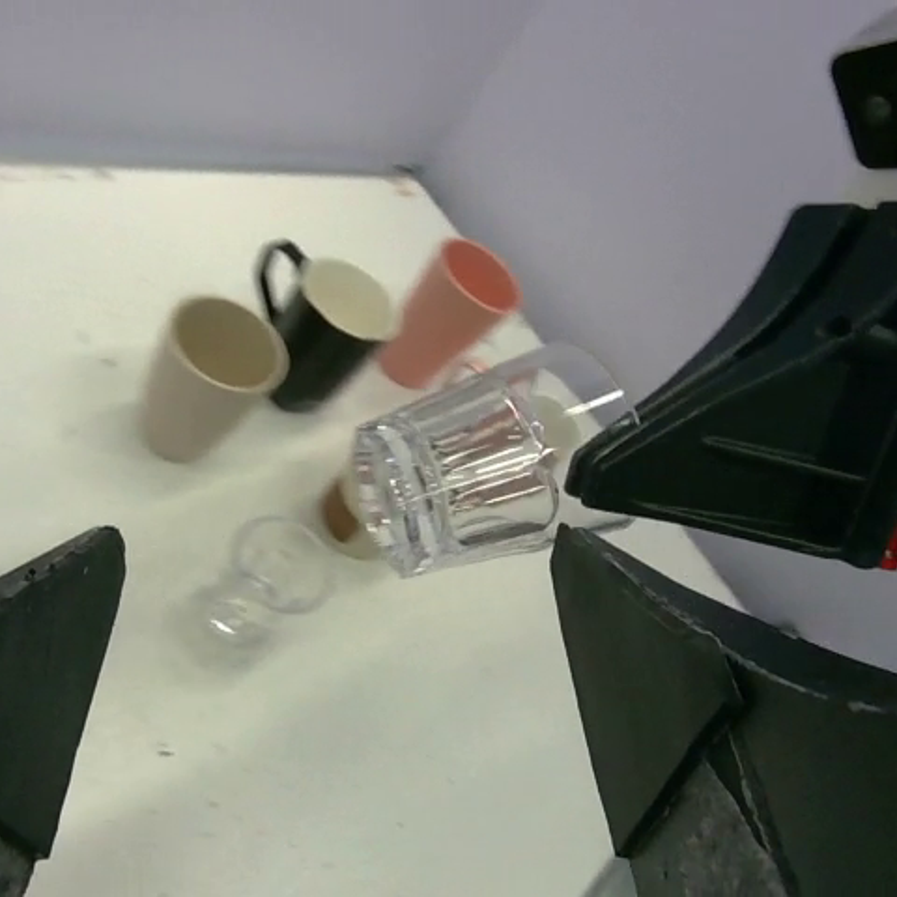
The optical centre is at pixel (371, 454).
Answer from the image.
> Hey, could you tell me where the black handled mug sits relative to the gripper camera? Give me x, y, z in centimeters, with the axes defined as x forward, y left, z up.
54.5, 2.6, 10.1
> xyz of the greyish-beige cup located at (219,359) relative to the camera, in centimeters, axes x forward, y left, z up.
50.6, 10.5, 6.6
